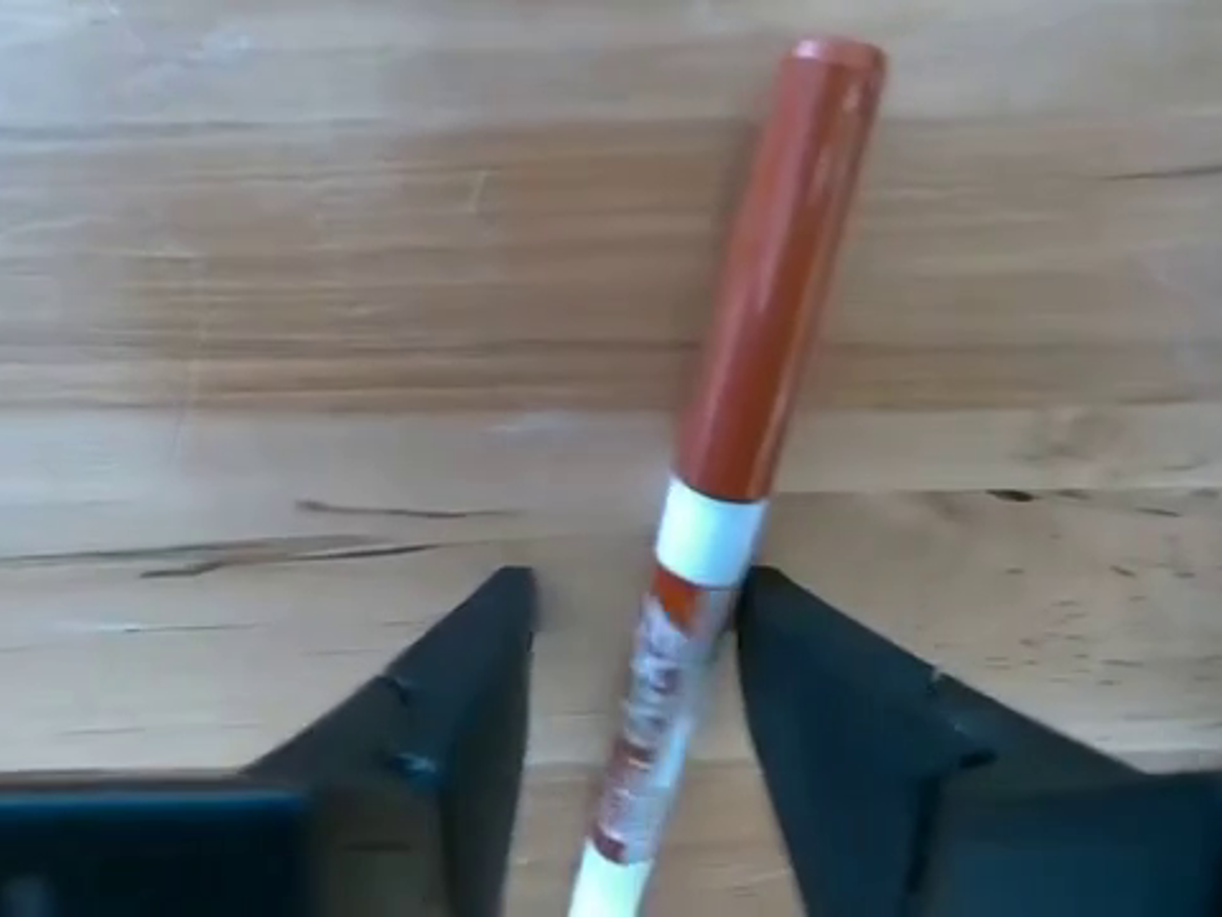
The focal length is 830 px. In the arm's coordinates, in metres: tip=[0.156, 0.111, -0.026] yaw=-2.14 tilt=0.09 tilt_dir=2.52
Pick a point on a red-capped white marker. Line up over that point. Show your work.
Red-capped white marker: at (714, 485)
Where the gripper would land: (642, 600)
Gap right in the picture ≈ 0.006 m
Gap up in the picture ≈ 0.023 m
Picture right, in the arm's axes = (cos(yaw), sin(yaw)) = (cos(-2.14), sin(-2.14)) = (-0.539, -0.842)
Picture up, in the arm's axes = (-sin(yaw), cos(yaw)) = (0.842, -0.539)
Move = gap right · picture right + gap up · picture up = 0.006 · (-0.539, -0.842) + 0.023 · (0.842, -0.539) = (0.016, -0.017) m
New position = tip + move = (0.156, 0.111) + (0.016, -0.017) = (0.172, 0.094) m
Length of the move = √(0.016² + (-0.017)²) = 0.023 m
Lined up to begin with (within 0.02 m)? 0.023 ≥ 0.02, so no
